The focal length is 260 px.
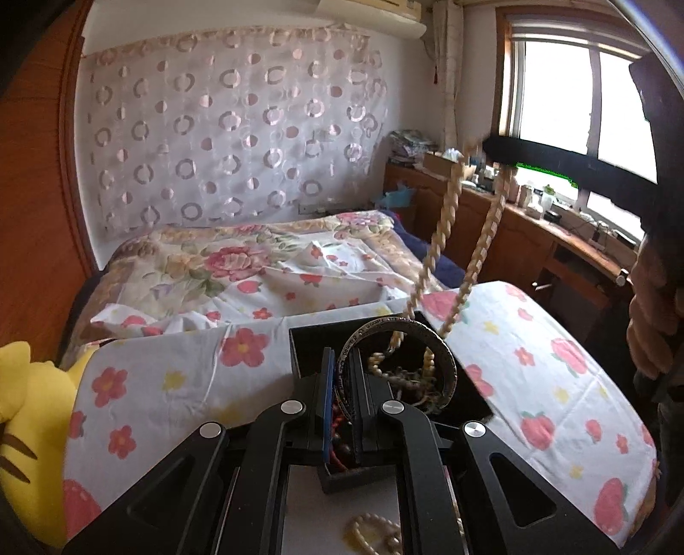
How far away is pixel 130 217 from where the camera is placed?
4.595 ft

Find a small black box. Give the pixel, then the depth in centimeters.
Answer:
(308, 346), 21.9 centimeters

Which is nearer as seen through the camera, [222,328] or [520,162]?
[520,162]

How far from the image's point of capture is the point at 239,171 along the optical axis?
1.630m

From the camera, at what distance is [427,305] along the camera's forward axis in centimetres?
35.2

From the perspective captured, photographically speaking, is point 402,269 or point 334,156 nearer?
point 402,269

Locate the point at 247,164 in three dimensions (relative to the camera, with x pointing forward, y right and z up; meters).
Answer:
(1.623, -0.667, 0.894)

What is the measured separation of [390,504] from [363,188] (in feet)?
7.126

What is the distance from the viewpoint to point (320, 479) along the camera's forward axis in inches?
6.05

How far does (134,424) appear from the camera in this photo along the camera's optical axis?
163 millimetres

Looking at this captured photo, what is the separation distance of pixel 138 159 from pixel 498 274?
7.955ft

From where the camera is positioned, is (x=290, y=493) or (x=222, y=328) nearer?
(x=290, y=493)

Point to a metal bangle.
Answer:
(402, 337)

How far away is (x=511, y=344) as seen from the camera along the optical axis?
0.295 meters

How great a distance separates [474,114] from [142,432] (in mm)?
2357

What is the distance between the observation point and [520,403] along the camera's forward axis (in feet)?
0.715

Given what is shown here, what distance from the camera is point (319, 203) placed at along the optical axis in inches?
79.15

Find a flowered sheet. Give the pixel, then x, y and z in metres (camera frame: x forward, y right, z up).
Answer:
(171, 384), at (0.209, -0.169, -0.094)

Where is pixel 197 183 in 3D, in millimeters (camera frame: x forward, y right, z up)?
(1537, -1013, 749)

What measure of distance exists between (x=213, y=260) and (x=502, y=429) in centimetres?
100.8
